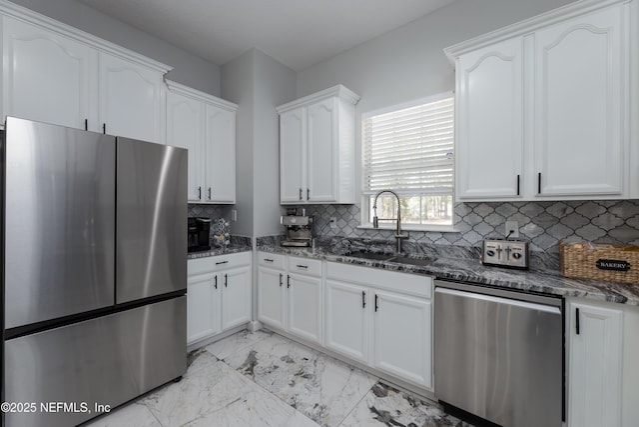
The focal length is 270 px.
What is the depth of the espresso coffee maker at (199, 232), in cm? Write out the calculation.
Opposite edges: (199, 217), (199, 251)
Physical size ≈ 34.3 cm
Size in the image = 251 - 217 = 34 px
Depth = focal length * physical size / size in the image = 270 * 34.3 / 34 = 272.4 cm
